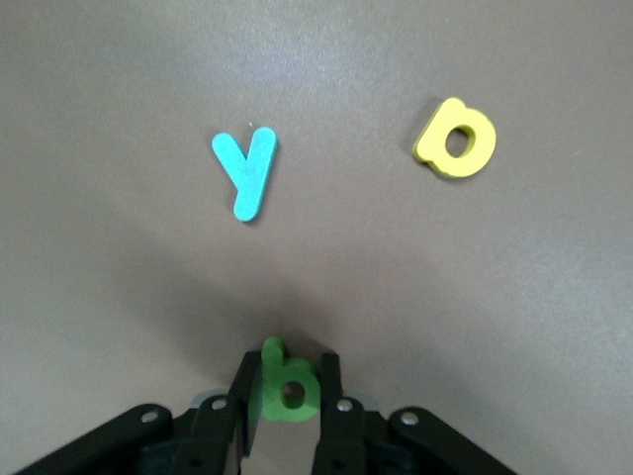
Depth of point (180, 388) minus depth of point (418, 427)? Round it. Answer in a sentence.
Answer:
The gap is 2 inches.
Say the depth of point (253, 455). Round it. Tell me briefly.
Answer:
Somewhere near 6 inches.
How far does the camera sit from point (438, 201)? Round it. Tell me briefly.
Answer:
Depth: 6 inches.
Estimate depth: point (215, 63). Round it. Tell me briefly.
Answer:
6 inches, roughly.
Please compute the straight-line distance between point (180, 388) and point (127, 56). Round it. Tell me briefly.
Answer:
Approximately 5 inches.
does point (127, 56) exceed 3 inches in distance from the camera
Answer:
Yep.
